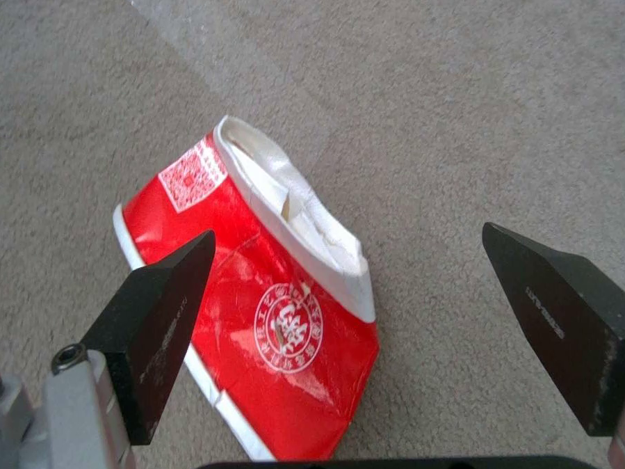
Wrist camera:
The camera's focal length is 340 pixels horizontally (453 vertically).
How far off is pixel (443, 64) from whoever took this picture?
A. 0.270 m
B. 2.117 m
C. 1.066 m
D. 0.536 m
A.
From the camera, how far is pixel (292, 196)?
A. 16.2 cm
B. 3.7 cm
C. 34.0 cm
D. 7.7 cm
A.
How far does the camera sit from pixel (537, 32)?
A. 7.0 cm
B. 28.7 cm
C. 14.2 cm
B.
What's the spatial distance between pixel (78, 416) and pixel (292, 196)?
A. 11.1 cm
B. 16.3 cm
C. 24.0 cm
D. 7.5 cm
A.
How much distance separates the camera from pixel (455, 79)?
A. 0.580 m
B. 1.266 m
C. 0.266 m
C.
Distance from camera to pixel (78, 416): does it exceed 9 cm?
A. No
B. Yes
A.
